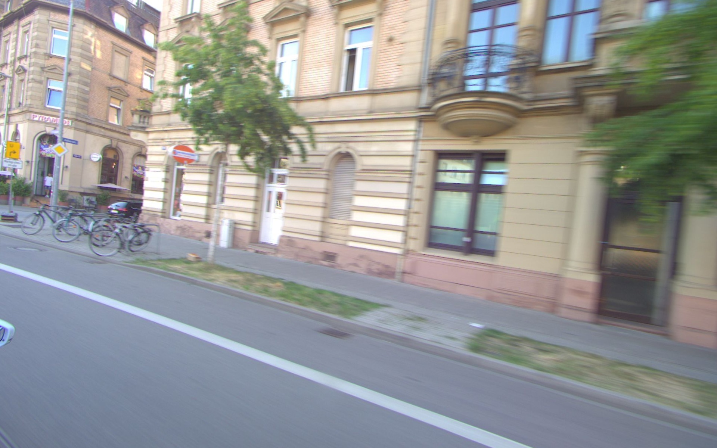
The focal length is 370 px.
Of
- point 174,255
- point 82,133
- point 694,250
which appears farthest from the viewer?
point 82,133

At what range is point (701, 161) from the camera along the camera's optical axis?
13.7 ft

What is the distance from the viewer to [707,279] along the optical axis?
21.8 feet

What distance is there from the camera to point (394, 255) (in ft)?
33.9

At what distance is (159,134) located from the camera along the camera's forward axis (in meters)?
16.8

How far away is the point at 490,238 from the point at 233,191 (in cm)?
953

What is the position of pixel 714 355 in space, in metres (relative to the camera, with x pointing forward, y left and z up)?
(6.11, -5.88, -1.94)

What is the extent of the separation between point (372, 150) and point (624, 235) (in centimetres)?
654

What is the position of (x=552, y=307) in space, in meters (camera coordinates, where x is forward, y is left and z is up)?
(8.02, -4.19, -1.54)

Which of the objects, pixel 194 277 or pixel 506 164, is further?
pixel 506 164

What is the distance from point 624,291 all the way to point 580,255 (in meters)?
1.28

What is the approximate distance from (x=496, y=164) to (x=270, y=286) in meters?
6.36

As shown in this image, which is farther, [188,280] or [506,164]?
[506,164]

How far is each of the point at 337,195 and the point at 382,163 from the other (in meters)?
2.05

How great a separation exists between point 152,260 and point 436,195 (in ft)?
25.5

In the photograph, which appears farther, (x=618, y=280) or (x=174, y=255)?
(x=174, y=255)

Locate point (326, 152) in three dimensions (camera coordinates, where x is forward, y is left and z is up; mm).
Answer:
(11673, 1068, 2476)

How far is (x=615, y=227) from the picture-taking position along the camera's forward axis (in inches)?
313

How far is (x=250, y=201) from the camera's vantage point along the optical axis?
1350cm

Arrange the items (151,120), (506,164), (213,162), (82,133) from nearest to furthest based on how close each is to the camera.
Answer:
(506,164)
(213,162)
(151,120)
(82,133)

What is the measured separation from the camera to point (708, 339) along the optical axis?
654cm

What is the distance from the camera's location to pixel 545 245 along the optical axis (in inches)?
324

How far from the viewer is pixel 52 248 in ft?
33.8
